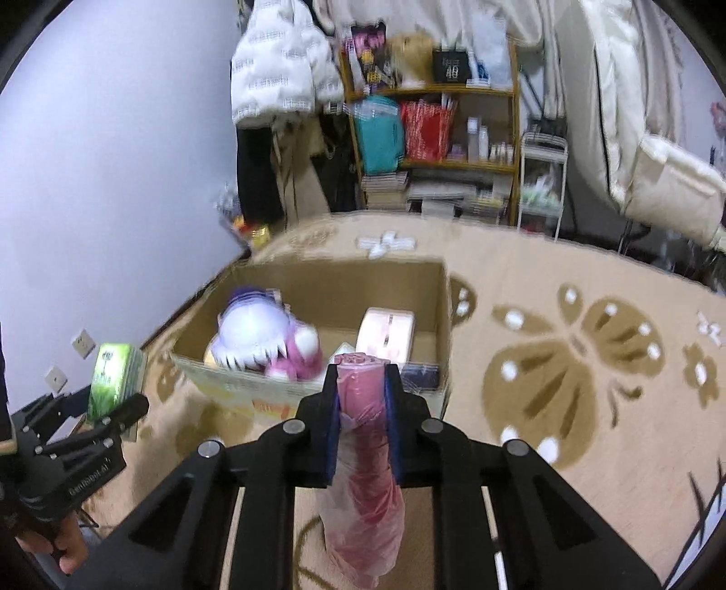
Query: Looking from the camera, how much further away is the spot at (353, 137) than the spot at (569, 417) (centimeters)? Answer in JSON.
Result: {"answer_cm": 81.8}
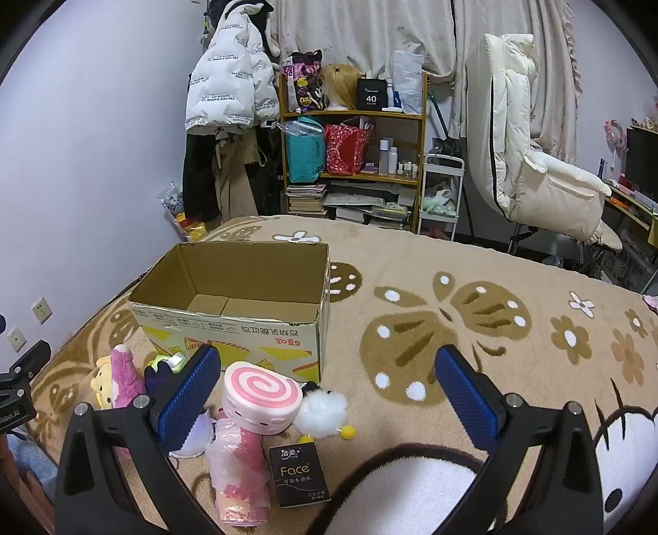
Query: Looking from the camera, how much further away is the spot at (359, 360) than the spot at (446, 454) (centimeters)? Answer in JSON.
Result: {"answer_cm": 11.6}
